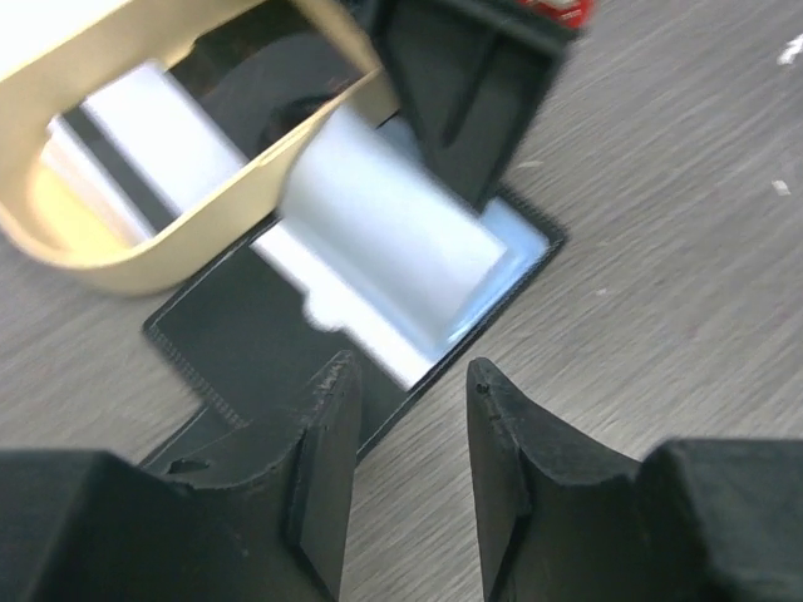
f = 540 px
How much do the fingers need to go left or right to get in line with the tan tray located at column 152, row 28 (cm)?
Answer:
11.8 centimetres left
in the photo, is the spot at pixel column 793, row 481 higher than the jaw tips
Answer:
no
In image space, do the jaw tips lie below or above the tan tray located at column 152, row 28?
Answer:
below
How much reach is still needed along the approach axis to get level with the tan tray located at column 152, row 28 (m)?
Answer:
0.169 metres
